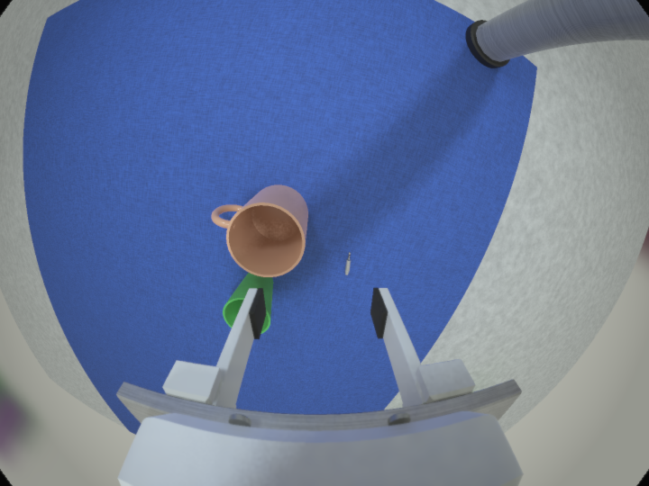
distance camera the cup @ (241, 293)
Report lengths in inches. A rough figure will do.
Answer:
13 inches or so.
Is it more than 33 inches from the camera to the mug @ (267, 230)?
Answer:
no
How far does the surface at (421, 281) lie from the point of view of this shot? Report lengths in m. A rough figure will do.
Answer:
That's 0.43 metres.
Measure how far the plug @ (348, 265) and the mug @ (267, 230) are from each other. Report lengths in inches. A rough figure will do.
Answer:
Close to 6 inches.
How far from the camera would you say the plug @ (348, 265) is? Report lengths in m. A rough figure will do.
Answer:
Roughly 0.40 metres from the viewpoint.
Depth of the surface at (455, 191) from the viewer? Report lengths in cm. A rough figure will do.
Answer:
Depth: 36 centimetres.
